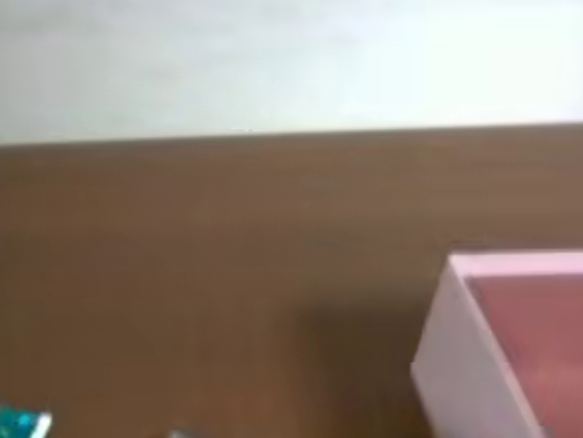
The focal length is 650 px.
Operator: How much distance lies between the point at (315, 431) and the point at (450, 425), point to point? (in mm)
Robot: 71
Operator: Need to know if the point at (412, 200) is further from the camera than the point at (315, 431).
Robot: yes
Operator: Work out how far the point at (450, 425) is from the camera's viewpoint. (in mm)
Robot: 347
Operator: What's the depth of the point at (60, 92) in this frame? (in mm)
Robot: 584
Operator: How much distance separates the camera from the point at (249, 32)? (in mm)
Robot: 590
